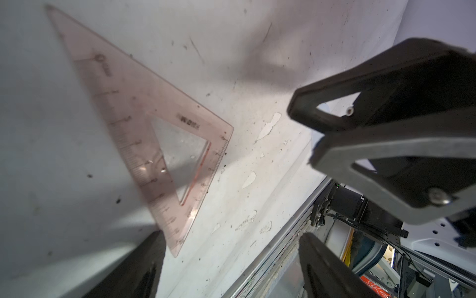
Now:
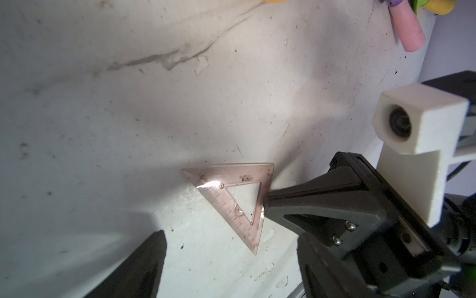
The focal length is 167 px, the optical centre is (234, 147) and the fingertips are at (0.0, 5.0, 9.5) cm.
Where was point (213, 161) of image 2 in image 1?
[145, 59]
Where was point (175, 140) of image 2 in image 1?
out of view
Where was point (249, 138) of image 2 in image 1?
[209, 29]
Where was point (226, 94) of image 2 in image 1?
out of view
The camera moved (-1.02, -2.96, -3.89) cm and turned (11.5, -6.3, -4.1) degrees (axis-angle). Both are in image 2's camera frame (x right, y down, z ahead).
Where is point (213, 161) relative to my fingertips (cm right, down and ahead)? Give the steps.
In image 1: (145, 59)
Lens distortion: small
With the camera's turn undone = (145, 59) rotated by (-11.5, 6.3, 4.1) degrees = (178, 97)
Parallax in y = 97 - 161 = -64 px
Pixels from centre = 97 - 147 = -50 px
Depth = (focal length × move down - pixels from centre × move ahead) / parallax = (167 × (-2.96) - (-50) × (-3.89)) / (-64) = (-494.32 - 194.5) / (-64) = -688.82 / (-64) = 10.8 cm
Right of the camera = (x - centre x) × depth / focal length = (213 - 234) × 10.8 / 167 = -1.4 cm
Down from the camera = (y - centre y) × depth / focal length = (161 - 147) × 10.8 / 167 = 0.9 cm
Offset = (right, down, depth) - fingertips = (-1.4, 0.9, 10.8) - (0.0, 5.0, 9.5) = (-1.4, -4.1, 1.3) cm
Would the fingertips close on that exact spot? no
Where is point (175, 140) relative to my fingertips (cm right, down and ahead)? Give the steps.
In image 1: out of view, so can't triangulate
Estimated depth ≈ 9.5 cm
Right of the camera = (x - centre x) × depth / focal length = (175 - 234) × 9.5 / 167 = -3.4 cm
Down from the camera = (y - centre y) × depth / focal length = (140 - 147) × 9.5 / 167 = -0.4 cm
Offset = (right, down, depth) - fingertips = (-3.4, -0.4, 9.5) - (0.0, 5.0, 9.5) = (-3.4, -5.4, 0.0) cm
Would the fingertips close on that exact spot? no
